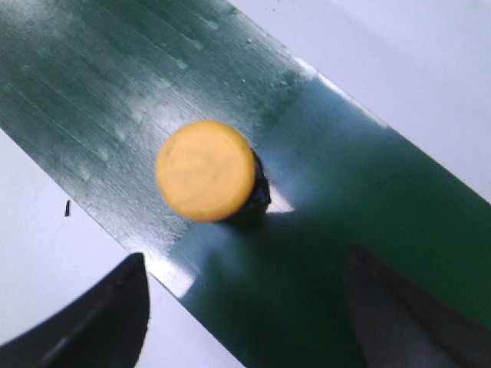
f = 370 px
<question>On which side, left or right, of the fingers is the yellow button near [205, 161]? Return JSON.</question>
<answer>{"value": "left"}</answer>
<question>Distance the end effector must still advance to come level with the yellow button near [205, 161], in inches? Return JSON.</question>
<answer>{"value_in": 1.3}</answer>
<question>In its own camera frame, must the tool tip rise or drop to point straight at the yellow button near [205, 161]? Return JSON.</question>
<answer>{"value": "up"}</answer>
